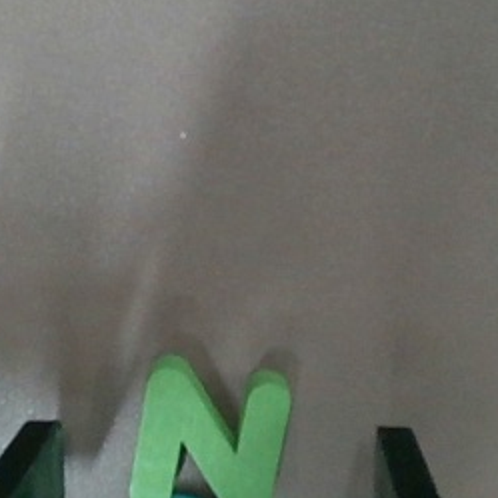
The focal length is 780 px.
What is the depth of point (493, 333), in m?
0.164
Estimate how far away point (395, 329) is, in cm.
16.3
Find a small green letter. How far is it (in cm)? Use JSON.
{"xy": [183, 419], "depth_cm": 15.6}
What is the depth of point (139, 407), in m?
0.164
